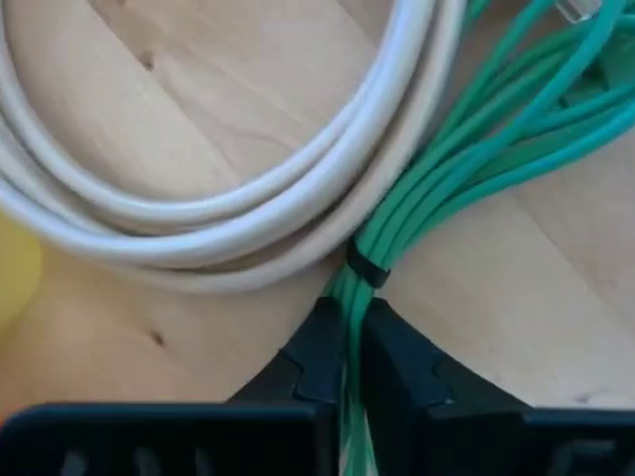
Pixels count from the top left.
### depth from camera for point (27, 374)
4.8 inches

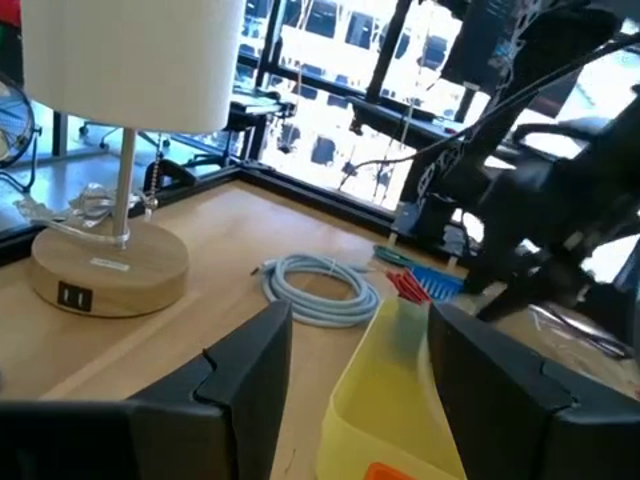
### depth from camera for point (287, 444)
12.2 inches

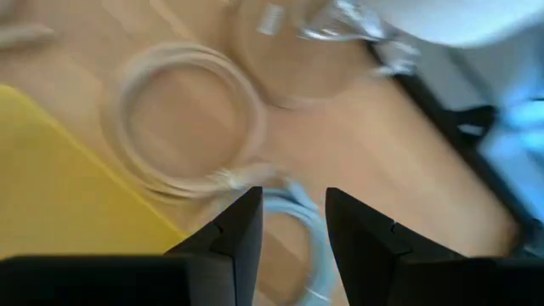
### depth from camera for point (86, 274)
1.3 inches

